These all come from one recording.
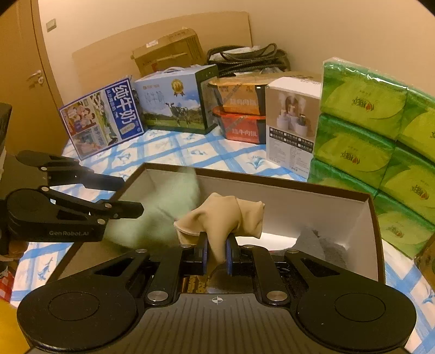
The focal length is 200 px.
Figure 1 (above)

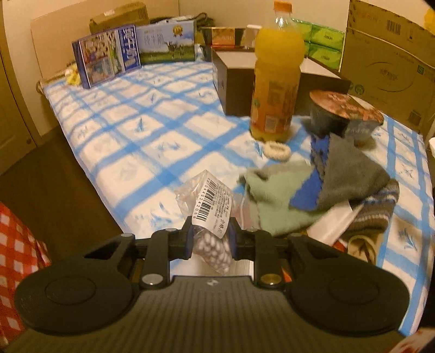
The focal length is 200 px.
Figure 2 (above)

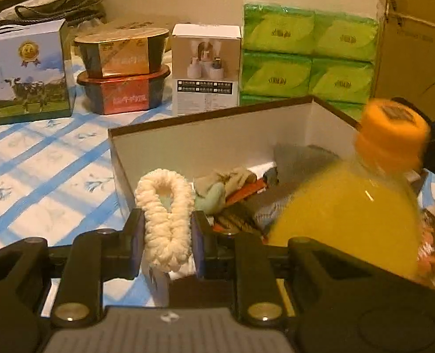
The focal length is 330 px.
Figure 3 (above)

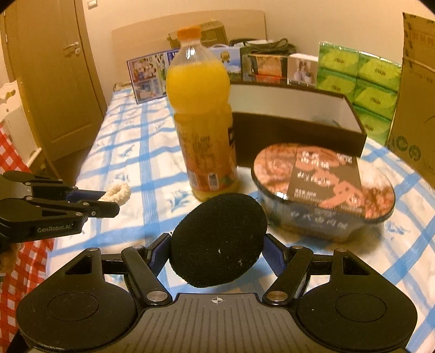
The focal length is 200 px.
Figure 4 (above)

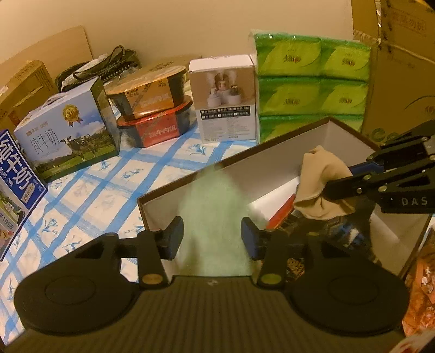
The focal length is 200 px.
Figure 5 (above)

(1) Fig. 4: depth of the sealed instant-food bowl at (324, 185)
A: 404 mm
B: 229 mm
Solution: B: 229 mm
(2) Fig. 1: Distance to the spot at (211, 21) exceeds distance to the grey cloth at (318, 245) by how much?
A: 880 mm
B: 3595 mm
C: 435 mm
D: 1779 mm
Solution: A: 880 mm
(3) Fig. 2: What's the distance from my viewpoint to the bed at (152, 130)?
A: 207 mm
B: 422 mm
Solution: B: 422 mm
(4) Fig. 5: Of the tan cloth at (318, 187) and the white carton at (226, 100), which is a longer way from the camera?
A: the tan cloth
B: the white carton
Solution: B: the white carton
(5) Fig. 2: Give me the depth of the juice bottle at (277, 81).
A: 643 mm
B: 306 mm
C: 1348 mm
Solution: B: 306 mm
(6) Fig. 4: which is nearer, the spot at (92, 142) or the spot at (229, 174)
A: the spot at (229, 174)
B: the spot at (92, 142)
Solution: A: the spot at (229, 174)
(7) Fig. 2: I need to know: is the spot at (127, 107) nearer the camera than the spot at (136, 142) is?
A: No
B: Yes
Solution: A: No
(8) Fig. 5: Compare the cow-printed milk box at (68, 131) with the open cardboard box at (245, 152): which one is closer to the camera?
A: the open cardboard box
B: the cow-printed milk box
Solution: A: the open cardboard box
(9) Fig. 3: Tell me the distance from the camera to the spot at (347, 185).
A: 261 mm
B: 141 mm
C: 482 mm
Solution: B: 141 mm
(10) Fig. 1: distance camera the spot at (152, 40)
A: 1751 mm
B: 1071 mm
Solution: B: 1071 mm
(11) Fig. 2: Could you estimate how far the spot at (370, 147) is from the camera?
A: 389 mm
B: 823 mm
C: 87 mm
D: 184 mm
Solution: A: 389 mm
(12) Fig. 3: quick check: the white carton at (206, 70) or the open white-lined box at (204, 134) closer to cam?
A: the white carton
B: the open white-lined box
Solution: B: the open white-lined box
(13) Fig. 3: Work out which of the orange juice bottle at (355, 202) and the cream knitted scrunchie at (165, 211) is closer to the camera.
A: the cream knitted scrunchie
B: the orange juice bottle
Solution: B: the orange juice bottle
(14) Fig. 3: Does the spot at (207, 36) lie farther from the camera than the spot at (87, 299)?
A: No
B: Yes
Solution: B: Yes
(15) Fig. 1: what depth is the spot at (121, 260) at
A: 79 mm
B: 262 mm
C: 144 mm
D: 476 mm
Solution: A: 79 mm
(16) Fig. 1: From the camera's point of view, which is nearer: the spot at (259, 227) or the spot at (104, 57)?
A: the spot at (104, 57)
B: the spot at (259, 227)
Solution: B: the spot at (259, 227)
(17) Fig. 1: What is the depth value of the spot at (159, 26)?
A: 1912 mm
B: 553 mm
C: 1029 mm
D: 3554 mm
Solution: C: 1029 mm
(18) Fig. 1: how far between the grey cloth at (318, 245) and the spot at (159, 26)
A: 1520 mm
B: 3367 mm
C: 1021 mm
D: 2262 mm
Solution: A: 1520 mm
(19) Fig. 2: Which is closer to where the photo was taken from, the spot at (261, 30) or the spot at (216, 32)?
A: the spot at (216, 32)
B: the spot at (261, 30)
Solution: B: the spot at (261, 30)
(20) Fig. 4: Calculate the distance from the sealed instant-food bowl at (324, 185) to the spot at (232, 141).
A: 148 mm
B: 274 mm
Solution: A: 148 mm
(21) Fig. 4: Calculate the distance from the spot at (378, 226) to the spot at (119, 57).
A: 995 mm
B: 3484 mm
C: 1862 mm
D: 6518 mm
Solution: C: 1862 mm
